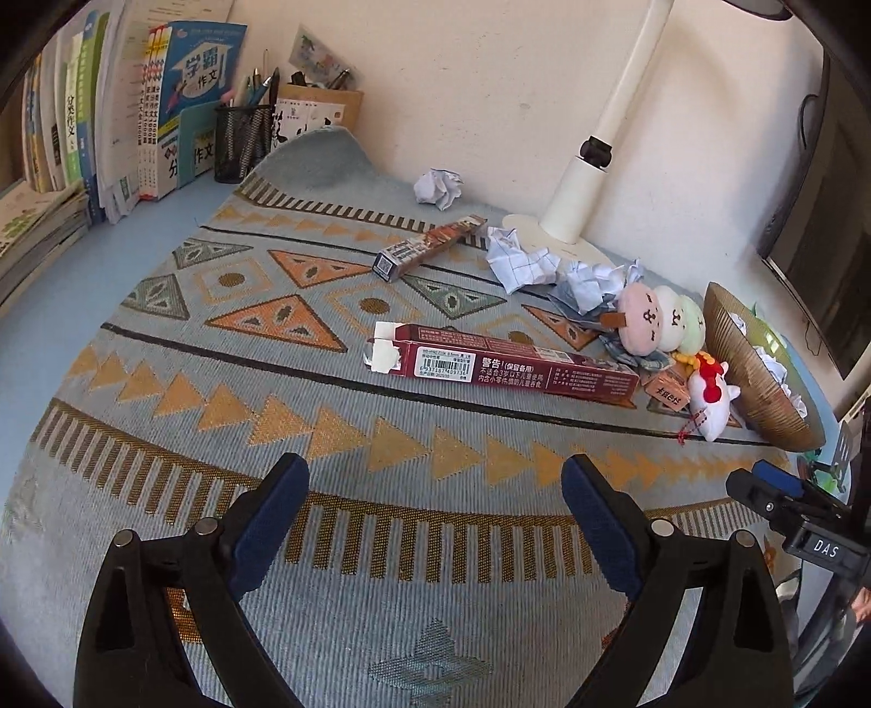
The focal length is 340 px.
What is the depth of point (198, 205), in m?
0.248
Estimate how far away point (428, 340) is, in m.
0.171
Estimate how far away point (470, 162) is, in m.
0.359
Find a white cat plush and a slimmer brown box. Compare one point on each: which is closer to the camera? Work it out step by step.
White cat plush: pixel (712, 394), depth ≈ 19.1 cm
Slimmer brown box: pixel (446, 355), depth ≈ 17.1 cm
Depths: 17.1 < 19.1
Answer: slimmer brown box
